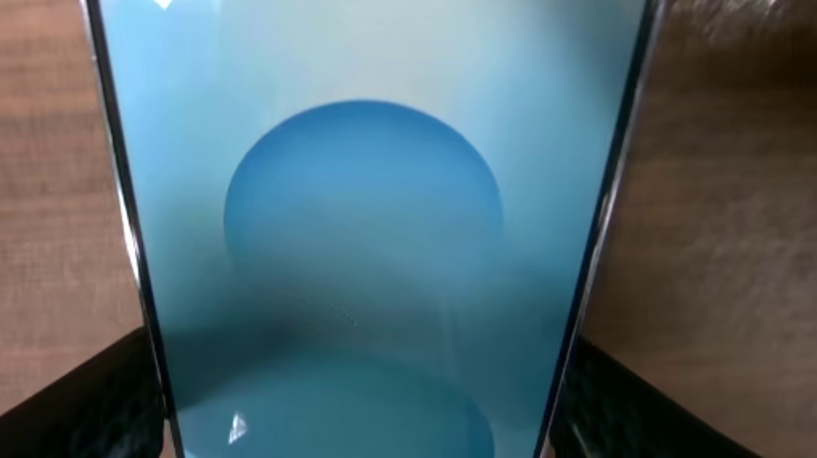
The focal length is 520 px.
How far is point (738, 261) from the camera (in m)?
0.09
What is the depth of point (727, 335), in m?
0.10
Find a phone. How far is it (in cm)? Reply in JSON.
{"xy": [372, 40], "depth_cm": 6.5}
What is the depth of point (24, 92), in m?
0.08
